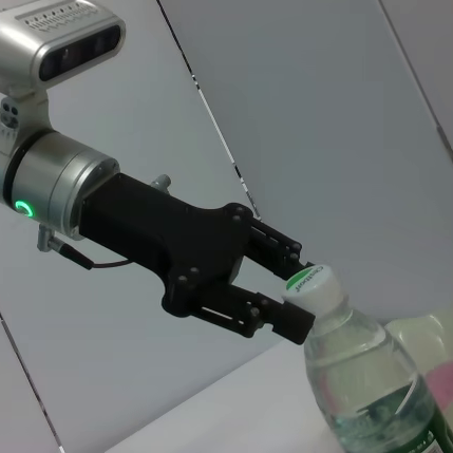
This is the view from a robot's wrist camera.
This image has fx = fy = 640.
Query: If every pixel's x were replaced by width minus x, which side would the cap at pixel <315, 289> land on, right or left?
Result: left
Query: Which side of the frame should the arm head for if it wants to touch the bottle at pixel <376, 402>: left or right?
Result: right
